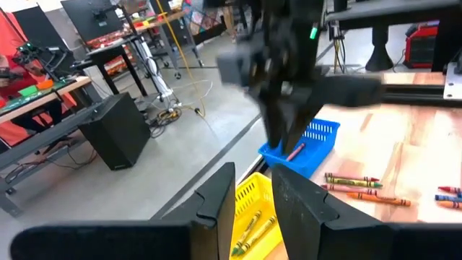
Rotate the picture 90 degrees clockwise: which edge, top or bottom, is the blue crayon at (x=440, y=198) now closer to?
bottom

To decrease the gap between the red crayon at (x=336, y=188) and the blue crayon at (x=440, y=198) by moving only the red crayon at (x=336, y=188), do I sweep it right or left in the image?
right

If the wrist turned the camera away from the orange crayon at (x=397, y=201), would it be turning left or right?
left

